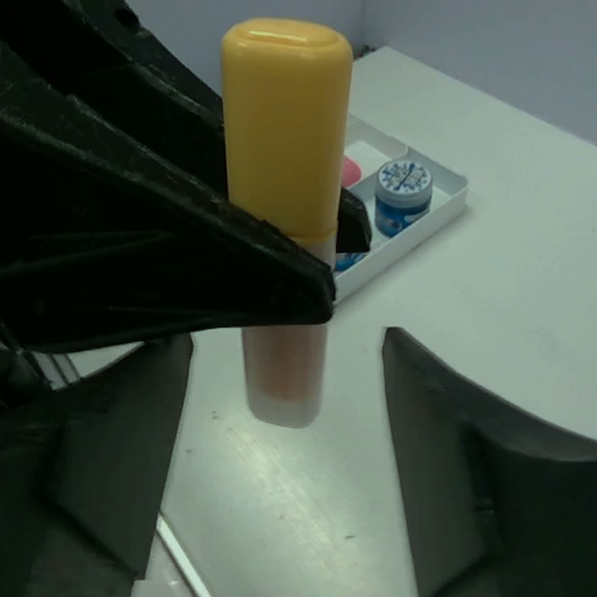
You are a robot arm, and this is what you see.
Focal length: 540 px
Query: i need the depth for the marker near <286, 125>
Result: 3.9 inches
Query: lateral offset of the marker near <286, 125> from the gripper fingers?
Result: 0.1 inches right
